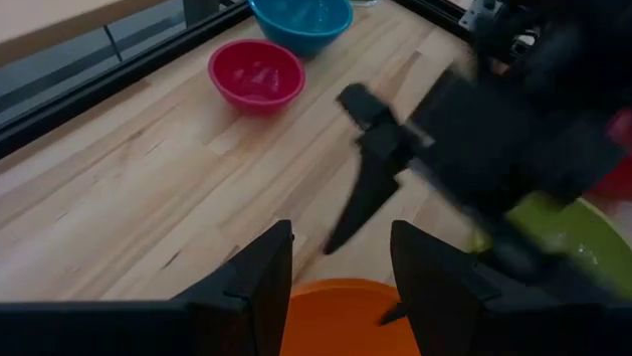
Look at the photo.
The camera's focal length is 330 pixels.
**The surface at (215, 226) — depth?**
about 0.343 metres

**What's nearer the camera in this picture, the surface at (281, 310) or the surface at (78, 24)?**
the surface at (281, 310)

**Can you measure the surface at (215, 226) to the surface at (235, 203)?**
about 0.034 metres

